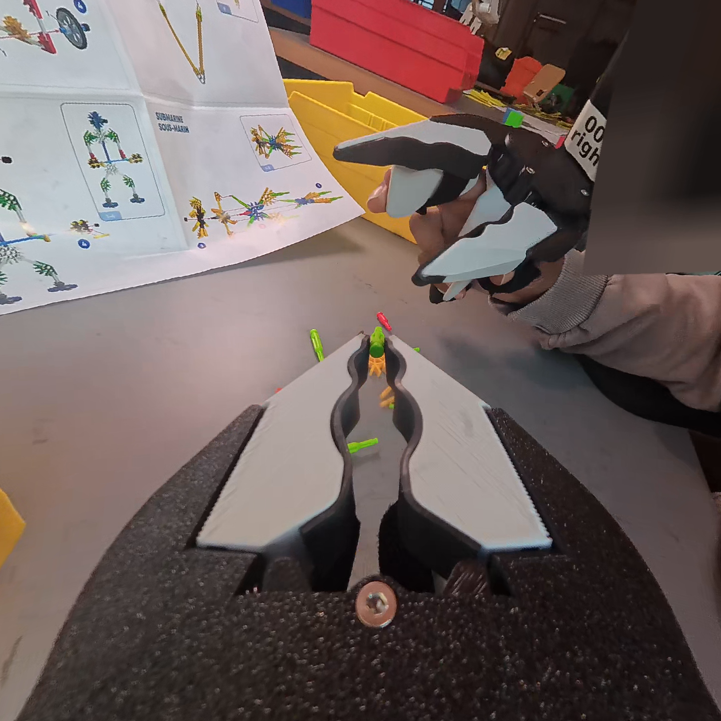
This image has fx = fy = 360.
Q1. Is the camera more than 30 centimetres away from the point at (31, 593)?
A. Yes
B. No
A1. B.

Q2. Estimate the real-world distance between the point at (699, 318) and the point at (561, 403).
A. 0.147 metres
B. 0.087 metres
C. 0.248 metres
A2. A.

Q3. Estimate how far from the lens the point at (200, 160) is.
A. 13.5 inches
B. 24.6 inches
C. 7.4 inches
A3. A.

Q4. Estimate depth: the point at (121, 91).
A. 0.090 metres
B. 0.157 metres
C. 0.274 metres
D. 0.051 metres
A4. C.

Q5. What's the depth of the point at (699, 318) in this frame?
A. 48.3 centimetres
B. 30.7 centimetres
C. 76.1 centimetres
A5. B.

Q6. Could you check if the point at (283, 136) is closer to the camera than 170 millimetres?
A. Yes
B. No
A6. B.

